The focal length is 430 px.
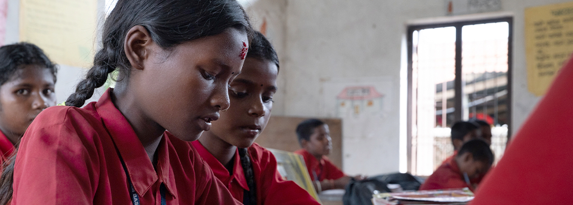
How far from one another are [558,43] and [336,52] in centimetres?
215

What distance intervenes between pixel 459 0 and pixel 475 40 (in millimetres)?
438

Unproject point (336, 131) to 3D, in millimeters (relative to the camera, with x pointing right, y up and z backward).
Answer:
(547, -315, -4676)

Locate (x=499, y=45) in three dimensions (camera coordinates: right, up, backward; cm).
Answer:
(214, 57, -428)

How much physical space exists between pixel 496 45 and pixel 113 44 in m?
4.33

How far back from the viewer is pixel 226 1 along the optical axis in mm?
762

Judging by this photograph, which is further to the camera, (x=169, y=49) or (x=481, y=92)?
(x=481, y=92)

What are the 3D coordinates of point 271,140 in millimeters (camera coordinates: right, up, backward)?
(-153, -385, -4293)

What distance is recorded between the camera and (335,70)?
4801 mm

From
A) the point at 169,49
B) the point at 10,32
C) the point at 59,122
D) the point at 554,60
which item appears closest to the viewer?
the point at 59,122

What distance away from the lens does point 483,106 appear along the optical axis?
438 cm

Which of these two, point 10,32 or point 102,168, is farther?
point 10,32

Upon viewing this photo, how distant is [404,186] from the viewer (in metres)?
2.69

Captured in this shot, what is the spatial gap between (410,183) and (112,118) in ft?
7.96

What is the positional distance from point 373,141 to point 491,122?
1.20 metres

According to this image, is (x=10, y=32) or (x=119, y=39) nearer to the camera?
(x=119, y=39)

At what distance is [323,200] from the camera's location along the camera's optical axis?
2570 mm

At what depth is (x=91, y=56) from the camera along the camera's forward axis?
33.6 inches

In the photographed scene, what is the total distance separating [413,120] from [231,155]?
3.79 metres

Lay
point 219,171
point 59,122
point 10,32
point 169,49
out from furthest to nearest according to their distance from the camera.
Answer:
point 10,32
point 219,171
point 169,49
point 59,122

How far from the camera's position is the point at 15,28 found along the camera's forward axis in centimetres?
189

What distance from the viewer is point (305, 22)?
4.91 meters

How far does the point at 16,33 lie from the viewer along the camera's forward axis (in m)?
1.90
